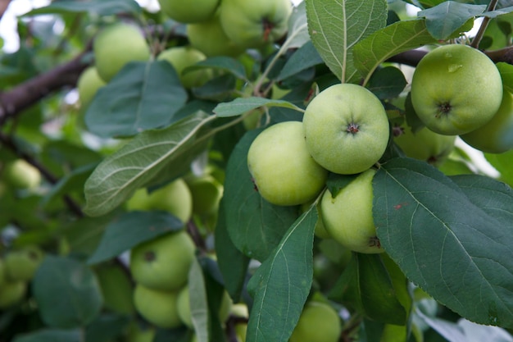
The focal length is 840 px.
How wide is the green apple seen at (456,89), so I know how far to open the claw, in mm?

Maybe 58 mm.

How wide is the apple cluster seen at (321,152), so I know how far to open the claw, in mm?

Maybe 96 mm.

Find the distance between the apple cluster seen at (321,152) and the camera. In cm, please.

The apple cluster seen at (321,152) sits about 54.1 cm away.

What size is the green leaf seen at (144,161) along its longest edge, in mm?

120 mm or so.

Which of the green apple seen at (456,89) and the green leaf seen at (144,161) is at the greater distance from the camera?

I'd go with the green leaf.

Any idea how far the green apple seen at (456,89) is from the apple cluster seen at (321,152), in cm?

I'd say 9.4 cm.

